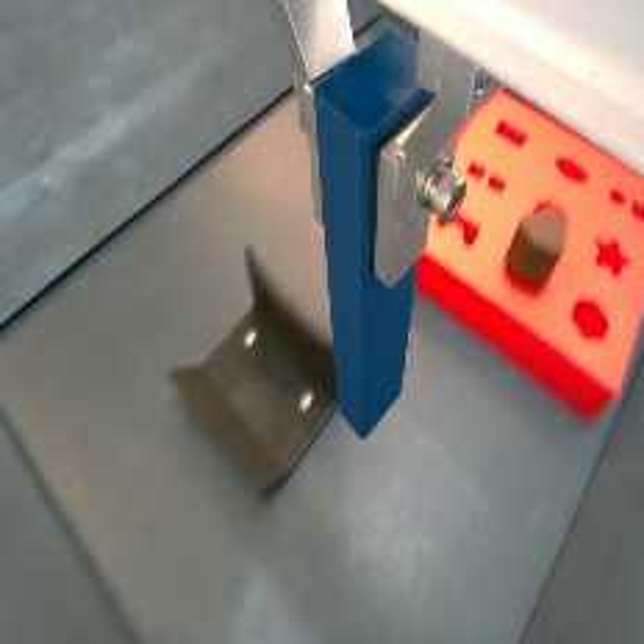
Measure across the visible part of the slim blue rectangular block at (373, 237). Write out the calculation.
True span ≈ 15.2 cm
Endpoints: (373, 45), (373, 426)
Span in pixels = 426 − 45 = 381 px
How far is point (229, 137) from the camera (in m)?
0.552
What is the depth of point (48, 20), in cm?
44.9
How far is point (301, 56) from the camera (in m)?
0.123
